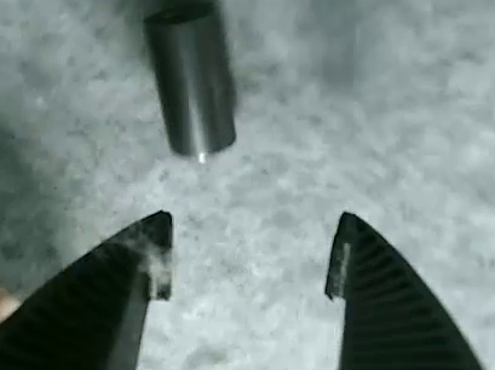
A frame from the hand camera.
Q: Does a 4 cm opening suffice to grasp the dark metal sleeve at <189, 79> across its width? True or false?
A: true
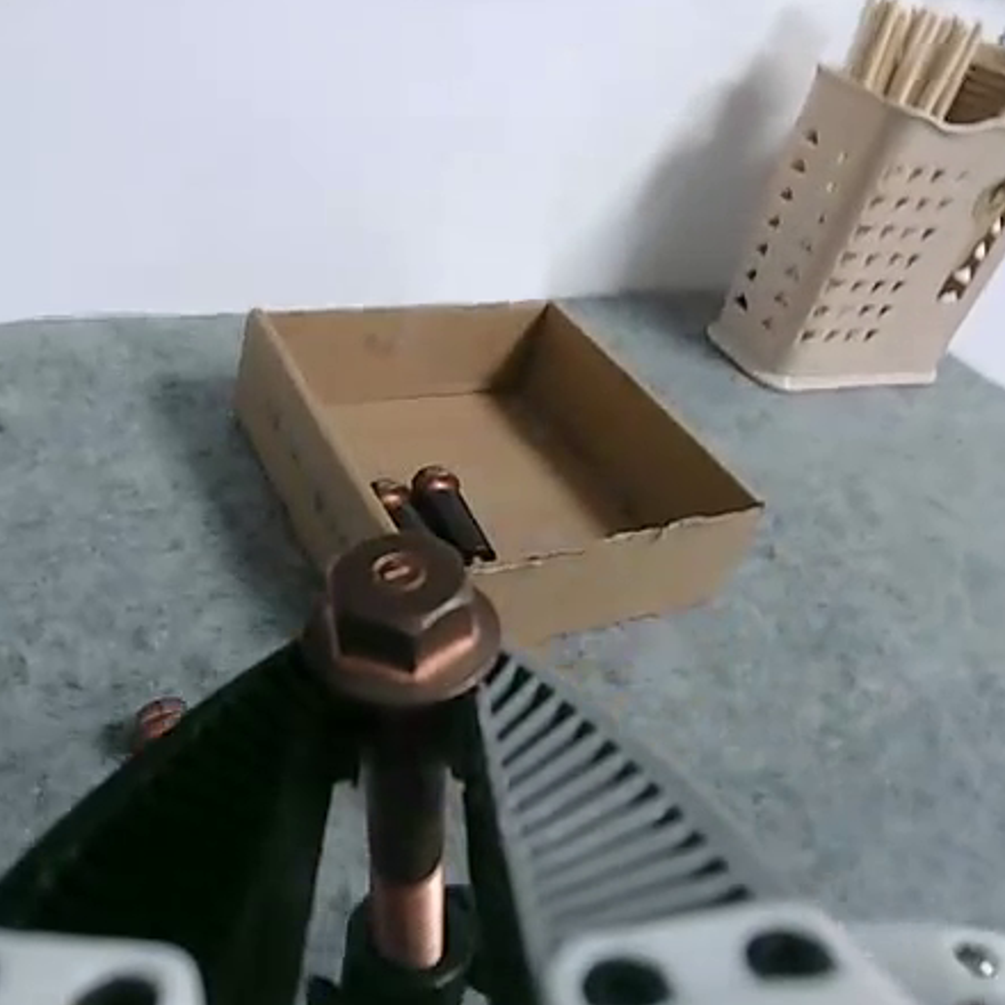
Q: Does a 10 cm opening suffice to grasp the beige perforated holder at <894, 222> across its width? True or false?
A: false
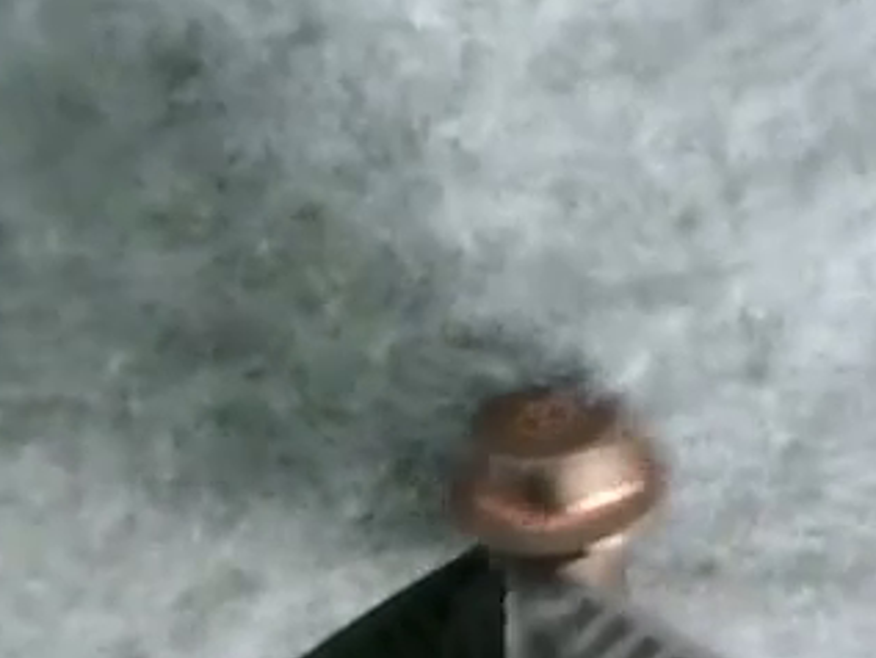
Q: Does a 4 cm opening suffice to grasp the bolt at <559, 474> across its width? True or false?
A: true
